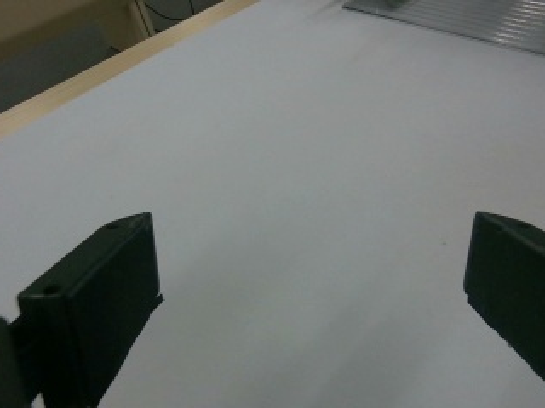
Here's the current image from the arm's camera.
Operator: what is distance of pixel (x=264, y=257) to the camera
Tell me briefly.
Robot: Measured from the camera, pixel (x=264, y=257) is 21.9 centimetres away.
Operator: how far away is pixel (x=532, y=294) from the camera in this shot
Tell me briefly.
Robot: The distance between the lens and pixel (x=532, y=294) is 7.7 centimetres.
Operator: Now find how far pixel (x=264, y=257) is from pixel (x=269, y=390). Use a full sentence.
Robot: The segment joining pixel (x=269, y=390) and pixel (x=264, y=257) has a length of 7.3 centimetres.
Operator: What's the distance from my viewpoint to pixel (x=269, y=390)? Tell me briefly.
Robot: Pixel (x=269, y=390) appears at a camera distance of 17.1 centimetres.
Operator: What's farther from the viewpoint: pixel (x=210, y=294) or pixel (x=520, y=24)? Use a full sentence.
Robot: Comparing pixel (x=210, y=294) with pixel (x=520, y=24), the object at greater depth is pixel (x=520, y=24).
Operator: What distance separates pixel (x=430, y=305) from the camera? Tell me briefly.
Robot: The image puts pixel (x=430, y=305) at a depth of 18.5 centimetres.
